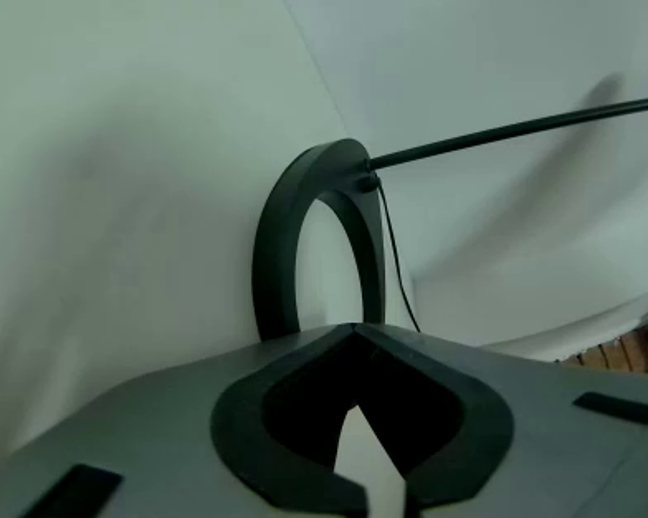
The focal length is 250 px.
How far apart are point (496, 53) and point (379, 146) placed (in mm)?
155

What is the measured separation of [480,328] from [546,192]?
0.768 ft

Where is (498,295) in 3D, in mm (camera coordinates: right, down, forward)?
(293, 74, 372)

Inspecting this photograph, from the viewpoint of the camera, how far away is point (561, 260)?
339 mm

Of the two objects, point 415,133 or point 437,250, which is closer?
point 415,133

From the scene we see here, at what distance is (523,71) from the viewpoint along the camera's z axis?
6.02 inches

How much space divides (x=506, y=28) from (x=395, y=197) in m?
0.23

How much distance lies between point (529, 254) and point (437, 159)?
288 millimetres

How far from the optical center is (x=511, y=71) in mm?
156

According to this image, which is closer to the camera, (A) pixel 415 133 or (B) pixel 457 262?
(A) pixel 415 133

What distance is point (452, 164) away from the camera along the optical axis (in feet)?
0.84

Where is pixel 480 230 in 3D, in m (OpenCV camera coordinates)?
(0.240, -0.035, 0.340)

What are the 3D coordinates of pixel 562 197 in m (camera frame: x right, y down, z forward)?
(0.354, -0.073, 0.267)

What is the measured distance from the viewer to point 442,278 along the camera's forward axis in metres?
0.44

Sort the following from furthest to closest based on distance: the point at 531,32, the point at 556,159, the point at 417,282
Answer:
the point at 417,282, the point at 556,159, the point at 531,32

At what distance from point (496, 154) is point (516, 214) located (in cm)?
12.3

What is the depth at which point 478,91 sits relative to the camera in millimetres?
181

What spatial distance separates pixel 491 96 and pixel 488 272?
1.033 ft

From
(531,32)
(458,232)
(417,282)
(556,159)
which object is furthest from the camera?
(417,282)

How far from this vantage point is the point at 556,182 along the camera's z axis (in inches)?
9.82

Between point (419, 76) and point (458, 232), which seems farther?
point (458, 232)

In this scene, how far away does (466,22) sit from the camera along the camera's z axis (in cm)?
13.0

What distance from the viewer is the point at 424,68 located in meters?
0.17
